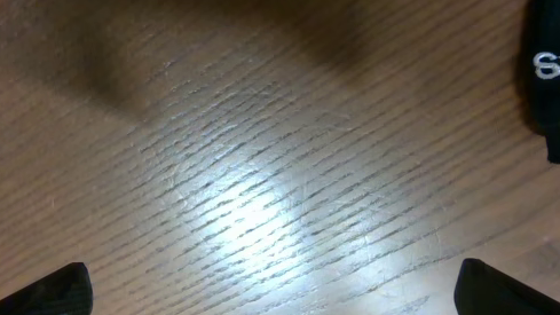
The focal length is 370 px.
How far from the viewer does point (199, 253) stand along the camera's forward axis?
15.5cm

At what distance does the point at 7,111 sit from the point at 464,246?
0.613 ft

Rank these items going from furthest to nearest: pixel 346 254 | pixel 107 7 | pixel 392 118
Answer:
pixel 346 254, pixel 392 118, pixel 107 7

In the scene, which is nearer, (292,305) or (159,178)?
(159,178)

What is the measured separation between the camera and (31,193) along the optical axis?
140mm

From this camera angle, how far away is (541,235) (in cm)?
16.1

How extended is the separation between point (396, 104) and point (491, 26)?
0.040 metres

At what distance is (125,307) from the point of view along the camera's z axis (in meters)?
0.164

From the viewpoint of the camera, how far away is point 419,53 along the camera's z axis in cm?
12.8

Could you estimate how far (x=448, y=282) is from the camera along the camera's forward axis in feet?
0.553

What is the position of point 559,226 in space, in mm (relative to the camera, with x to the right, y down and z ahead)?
(119, 29, 160)

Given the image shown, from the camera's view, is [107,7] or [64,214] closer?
[107,7]

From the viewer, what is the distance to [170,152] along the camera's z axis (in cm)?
13.7

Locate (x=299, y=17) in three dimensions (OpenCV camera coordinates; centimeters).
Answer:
(0.6, -4.6, 12.1)

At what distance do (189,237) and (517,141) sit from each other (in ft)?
0.439

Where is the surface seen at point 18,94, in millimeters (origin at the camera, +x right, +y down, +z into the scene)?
(-90, -22, 125)

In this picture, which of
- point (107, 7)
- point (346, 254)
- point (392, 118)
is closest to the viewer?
point (107, 7)

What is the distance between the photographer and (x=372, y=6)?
12.1cm

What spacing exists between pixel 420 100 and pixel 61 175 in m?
0.136

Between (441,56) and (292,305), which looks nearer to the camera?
(441,56)

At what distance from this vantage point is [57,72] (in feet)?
0.404

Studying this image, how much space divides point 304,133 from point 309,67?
0.079 ft

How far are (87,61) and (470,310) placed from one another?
0.134m
